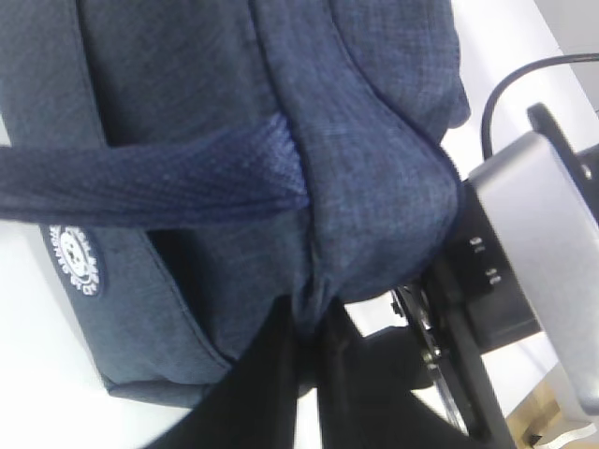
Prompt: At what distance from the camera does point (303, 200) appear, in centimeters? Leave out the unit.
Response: 9.4

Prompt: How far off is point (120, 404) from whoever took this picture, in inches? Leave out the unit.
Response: 10.5

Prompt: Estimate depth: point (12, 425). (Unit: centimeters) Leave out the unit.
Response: 24.3

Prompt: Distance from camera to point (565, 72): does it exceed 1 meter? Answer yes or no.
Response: no

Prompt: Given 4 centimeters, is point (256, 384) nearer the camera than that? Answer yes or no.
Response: no

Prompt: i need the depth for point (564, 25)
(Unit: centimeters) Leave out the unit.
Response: 59.9

